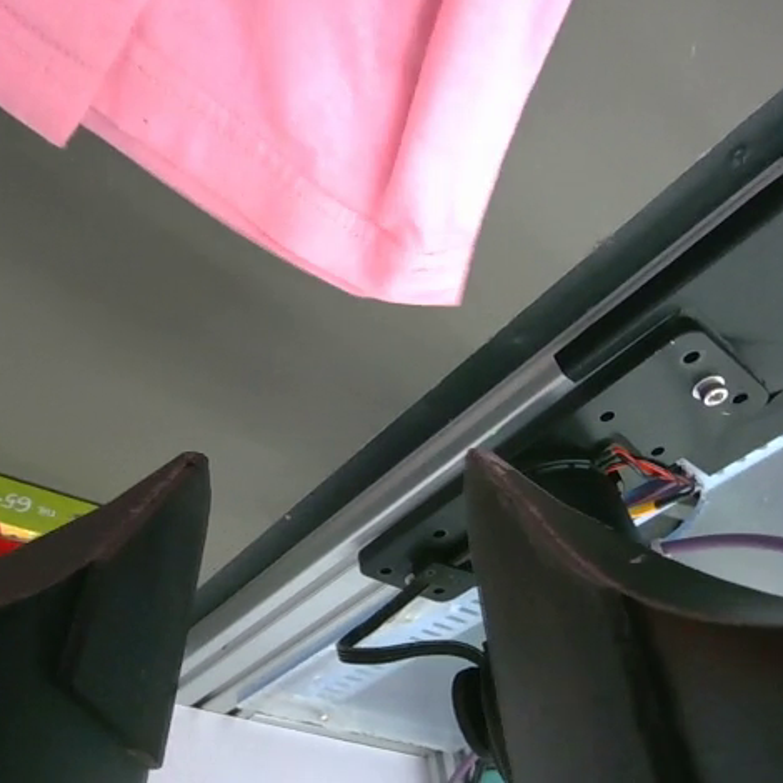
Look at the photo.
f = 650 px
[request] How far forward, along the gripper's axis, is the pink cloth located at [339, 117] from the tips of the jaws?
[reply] Approximately 9.8 centimeters
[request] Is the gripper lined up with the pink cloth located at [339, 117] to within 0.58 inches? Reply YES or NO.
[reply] NO
